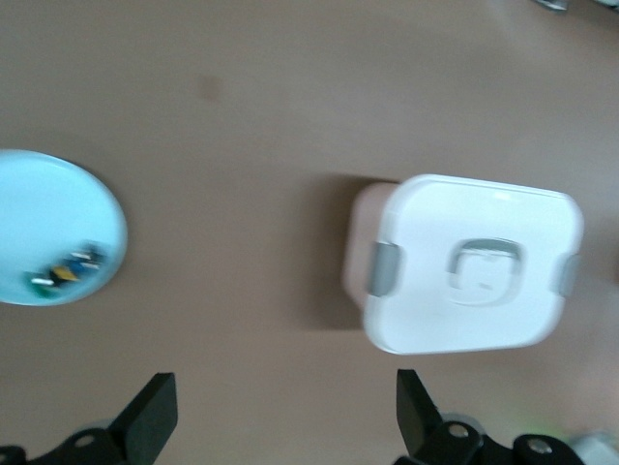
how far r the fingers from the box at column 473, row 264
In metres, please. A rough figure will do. Estimated at 0.40 m.
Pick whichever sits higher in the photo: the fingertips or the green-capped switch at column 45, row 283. In the photo, the green-capped switch at column 45, row 283 appears higher than the fingertips.
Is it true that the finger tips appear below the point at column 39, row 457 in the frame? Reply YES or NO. NO.
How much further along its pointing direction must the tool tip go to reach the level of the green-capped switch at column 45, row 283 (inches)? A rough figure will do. Still 11 in.
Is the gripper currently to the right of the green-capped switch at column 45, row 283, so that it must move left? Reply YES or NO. YES
